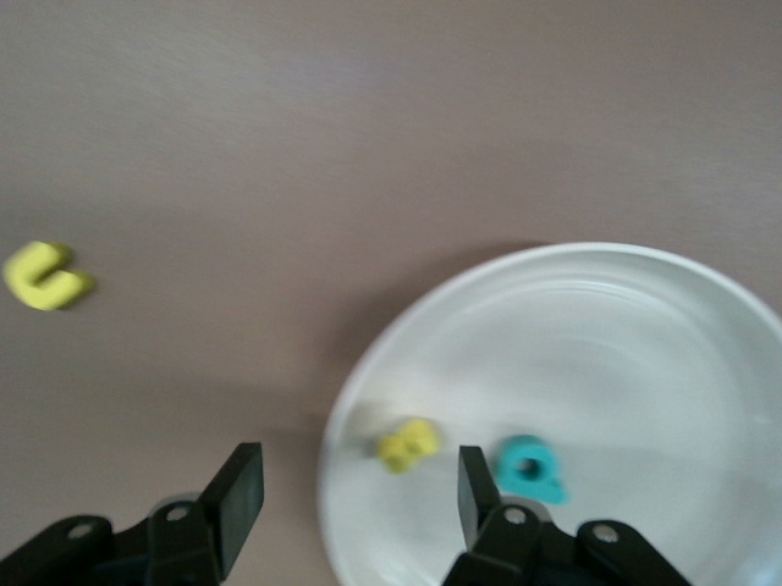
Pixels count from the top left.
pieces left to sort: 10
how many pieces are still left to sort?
10 pieces
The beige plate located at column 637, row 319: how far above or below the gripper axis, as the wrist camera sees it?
up 47 mm
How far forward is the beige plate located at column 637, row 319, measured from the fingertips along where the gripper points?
30 mm
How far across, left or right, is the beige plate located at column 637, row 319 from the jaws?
right 109 mm
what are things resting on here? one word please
table
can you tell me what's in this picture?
a two-fingered black gripper is over a plain brownish surface with a white plate holding a small yellow piece and a teal piece, and another yellow piece shaped like a curved letter lies off to the left.
